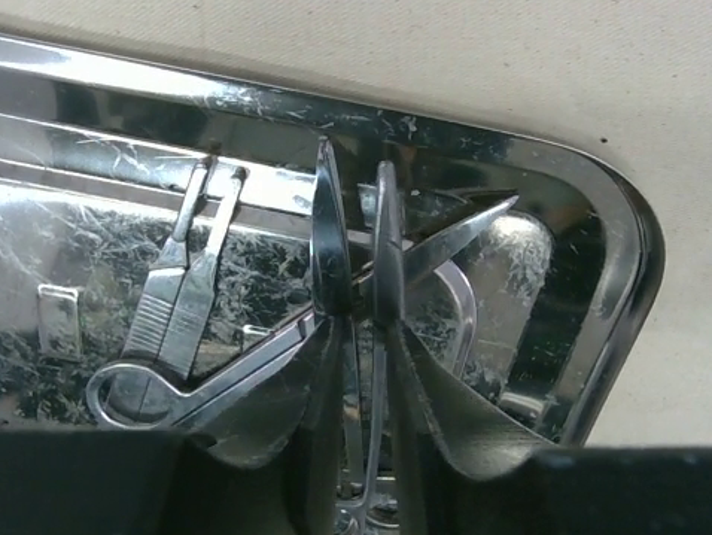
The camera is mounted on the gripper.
Question: How far apart, point to point, are the spot at pixel 657,94 and the spot at pixel 192,145? Measure in mm.
Answer: 104 millimeters

Question: What is the depth value of the spot at pixel 471,510? Measure in mm.
Answer: 56 millimeters

Question: Taking 300 millimeters as the threshold, is the spot at pixel 522,106 beyond it from the camera? Reply YES or NO.
Answer: NO

